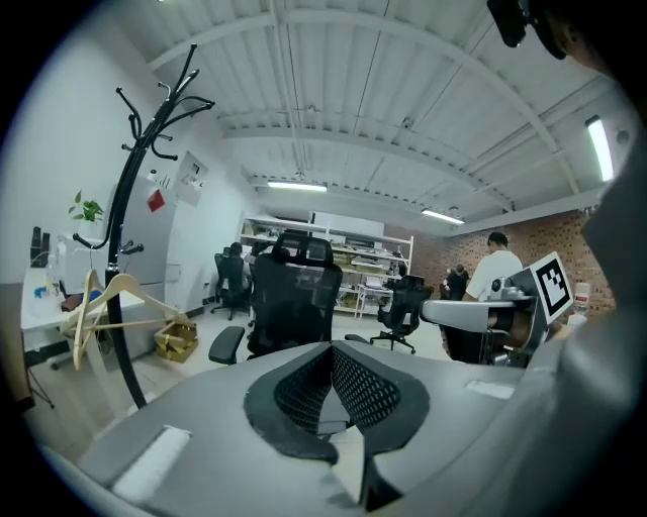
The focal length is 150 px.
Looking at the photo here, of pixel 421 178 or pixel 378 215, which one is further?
pixel 378 215

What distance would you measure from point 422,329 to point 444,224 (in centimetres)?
305.9

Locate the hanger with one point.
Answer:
(114, 302)

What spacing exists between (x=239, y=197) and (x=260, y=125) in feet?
4.95

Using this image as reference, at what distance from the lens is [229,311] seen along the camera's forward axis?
2286mm

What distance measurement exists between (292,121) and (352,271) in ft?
8.75

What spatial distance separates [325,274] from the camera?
2.914 feet

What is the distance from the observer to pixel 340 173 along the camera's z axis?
274.1cm

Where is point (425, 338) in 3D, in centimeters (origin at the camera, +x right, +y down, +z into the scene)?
(173.0, 138.2, 225.4)

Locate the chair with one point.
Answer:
(296, 298)

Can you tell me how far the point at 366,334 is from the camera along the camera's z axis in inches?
90.59

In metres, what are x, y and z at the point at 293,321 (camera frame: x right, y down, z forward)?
(-0.181, 0.330, 0.783)

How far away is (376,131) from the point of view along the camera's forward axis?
1595 mm

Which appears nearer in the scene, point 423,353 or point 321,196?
point 423,353

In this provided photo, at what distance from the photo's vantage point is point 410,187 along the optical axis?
2.71 meters

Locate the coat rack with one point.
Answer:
(118,214)

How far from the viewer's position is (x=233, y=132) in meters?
1.68

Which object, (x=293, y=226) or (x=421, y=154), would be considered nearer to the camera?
(x=421, y=154)

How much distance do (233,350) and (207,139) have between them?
2.53 metres

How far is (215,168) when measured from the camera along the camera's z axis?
69.56 inches
